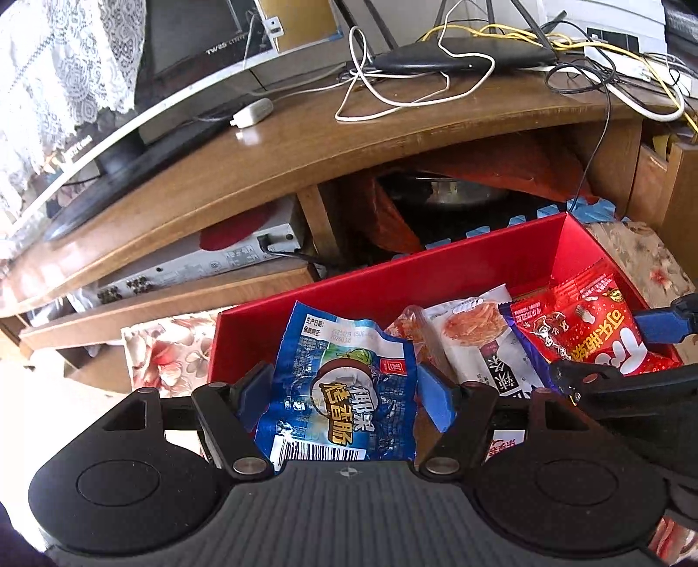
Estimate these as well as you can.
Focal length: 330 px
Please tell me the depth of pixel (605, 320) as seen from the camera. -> 13.3 cm.
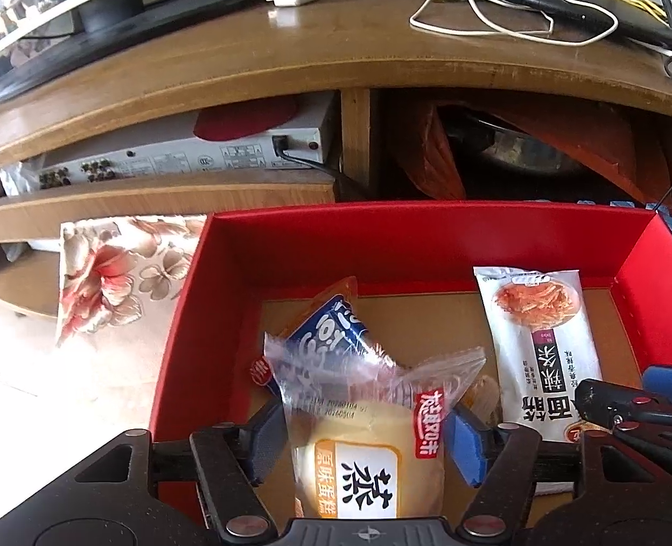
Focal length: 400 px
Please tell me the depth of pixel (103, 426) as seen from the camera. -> 20.7 cm.
